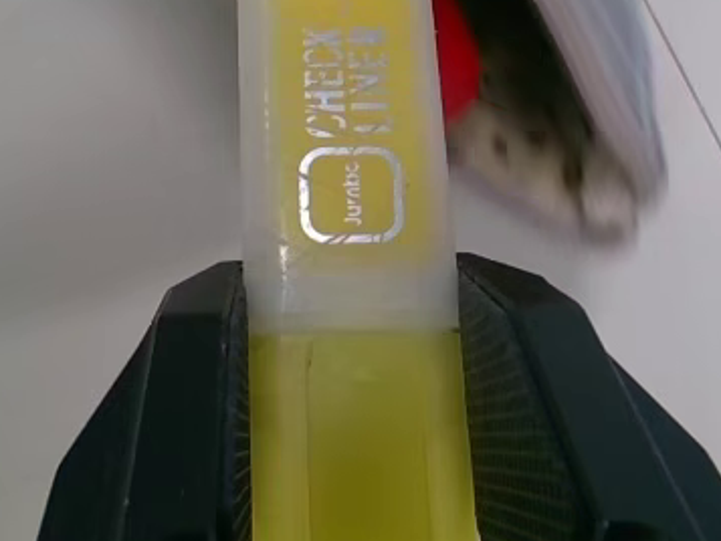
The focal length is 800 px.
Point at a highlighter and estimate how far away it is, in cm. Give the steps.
Location: (346, 107)
Endpoints: (245, 221), (447, 216)
Size in the image = sqrt((447 - 245)**2 + (221 - 216)**2) = 202 px
Real size ~ 2.3 cm
Distance from the camera = focal length * real size / size in the image = 800 * 2.3 / 202 = 9.1 cm
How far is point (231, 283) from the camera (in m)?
0.086
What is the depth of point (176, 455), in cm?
6.3
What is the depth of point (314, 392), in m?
0.087
